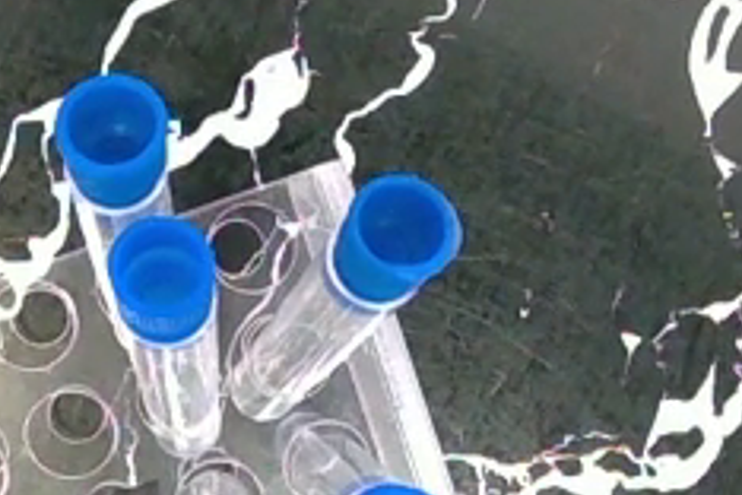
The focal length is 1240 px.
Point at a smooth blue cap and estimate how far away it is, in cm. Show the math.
Pixel: (401, 233)
Edges: (344, 287), (440, 190)
Size in the image = √((440 - 344)² + (287 - 190)²) = 136 px
Actual size ≈ 1.6 cm
Depth = focal length × actual size / size in the image = 1240 × 1.6 / 136 = 14.6 cm
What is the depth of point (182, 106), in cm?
23.0
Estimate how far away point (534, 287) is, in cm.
23.9
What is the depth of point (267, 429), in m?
0.23
